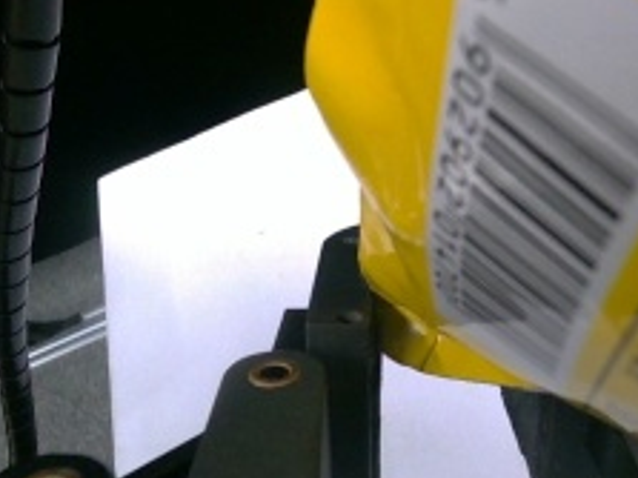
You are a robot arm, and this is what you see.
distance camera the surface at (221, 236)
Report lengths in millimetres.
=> 333 millimetres.
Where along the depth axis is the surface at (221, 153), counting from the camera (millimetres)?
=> 385 millimetres.
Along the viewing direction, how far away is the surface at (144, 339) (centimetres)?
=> 30.2 centimetres.
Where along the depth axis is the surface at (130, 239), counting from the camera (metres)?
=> 0.356 metres.
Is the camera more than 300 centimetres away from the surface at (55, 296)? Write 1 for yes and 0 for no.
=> 0
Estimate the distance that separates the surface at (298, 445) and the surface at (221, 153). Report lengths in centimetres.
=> 33.4 centimetres.
